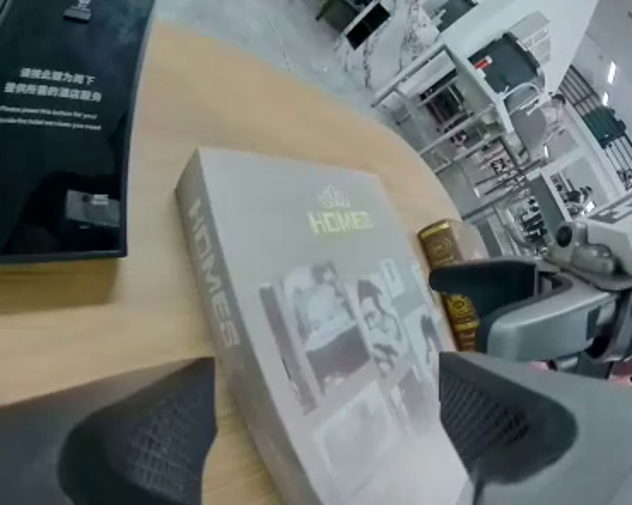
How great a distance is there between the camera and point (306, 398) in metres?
0.109

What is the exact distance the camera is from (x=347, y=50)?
1.765 m

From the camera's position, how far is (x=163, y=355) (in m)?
0.110

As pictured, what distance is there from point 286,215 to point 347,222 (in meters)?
0.050

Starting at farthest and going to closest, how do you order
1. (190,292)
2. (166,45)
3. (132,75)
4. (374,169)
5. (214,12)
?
(214,12)
(374,169)
(166,45)
(190,292)
(132,75)

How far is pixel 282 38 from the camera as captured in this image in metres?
1.357

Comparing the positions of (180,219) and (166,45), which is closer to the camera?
(180,219)

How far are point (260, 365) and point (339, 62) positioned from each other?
241.4 cm

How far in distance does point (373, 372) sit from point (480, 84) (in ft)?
6.045

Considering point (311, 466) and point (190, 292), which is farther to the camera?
point (190, 292)

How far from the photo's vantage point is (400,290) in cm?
18.2

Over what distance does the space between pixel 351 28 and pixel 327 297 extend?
8.398 ft

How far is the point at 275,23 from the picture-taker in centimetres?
140.8

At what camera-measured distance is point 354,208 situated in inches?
7.22

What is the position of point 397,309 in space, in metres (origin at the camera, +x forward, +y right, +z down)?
(0.171, 0.056, 0.040)

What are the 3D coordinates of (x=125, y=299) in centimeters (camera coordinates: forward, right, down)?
(10.8, -9.1, 2.4)

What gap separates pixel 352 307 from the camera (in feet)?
0.482

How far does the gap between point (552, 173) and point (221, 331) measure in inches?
291.03

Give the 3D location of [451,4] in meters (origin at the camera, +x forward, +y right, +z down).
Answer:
(1.600, 1.287, -2.358)

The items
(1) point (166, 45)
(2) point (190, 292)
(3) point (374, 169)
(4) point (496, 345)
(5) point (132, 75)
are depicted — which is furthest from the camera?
(3) point (374, 169)

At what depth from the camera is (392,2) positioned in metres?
1.407

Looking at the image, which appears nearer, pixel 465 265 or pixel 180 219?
pixel 180 219

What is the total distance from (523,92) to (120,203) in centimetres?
263.9
